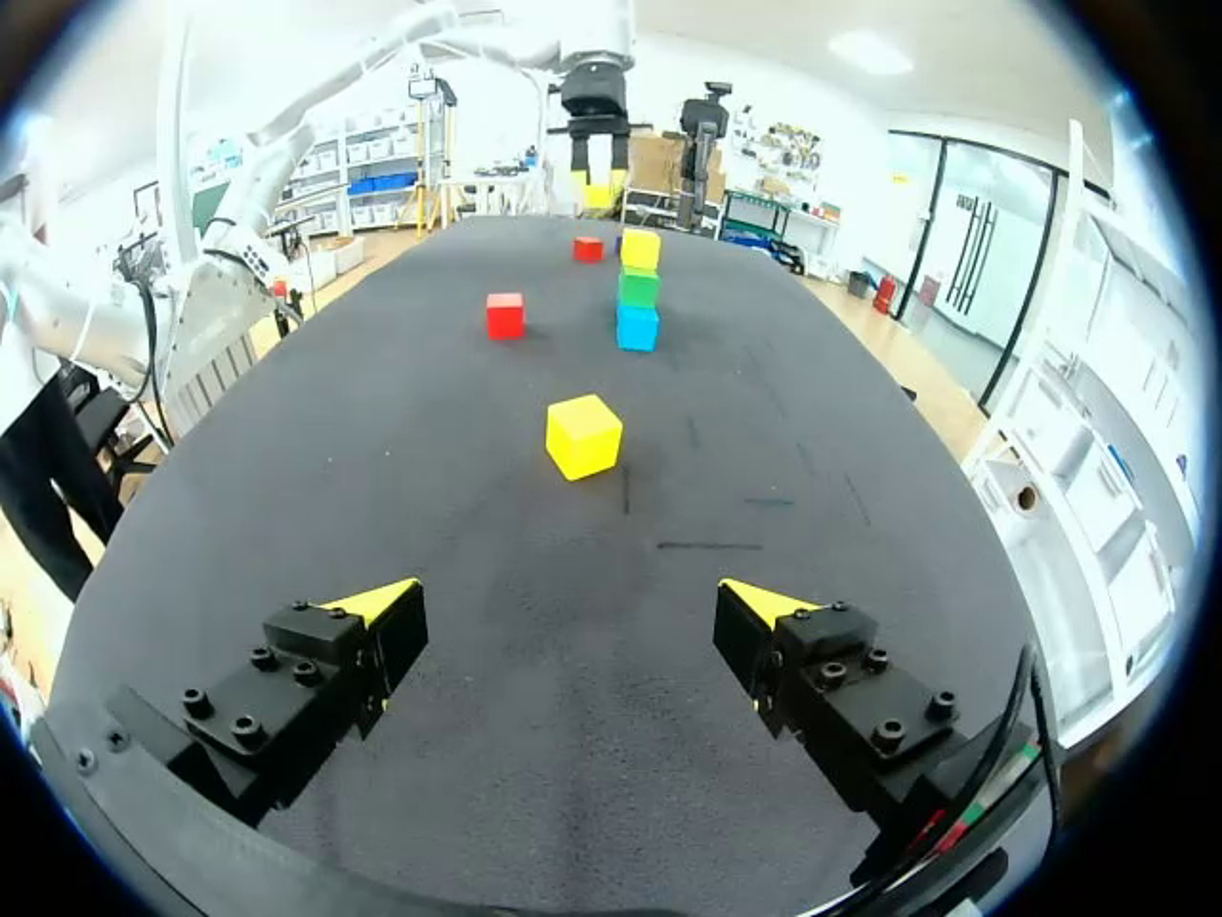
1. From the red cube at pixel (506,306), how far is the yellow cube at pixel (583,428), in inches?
roughly 6.6 in
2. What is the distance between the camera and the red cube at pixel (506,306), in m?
roughly 0.317 m
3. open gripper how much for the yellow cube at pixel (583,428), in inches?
roughly 1.7 in
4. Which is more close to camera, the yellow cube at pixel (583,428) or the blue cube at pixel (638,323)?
the yellow cube
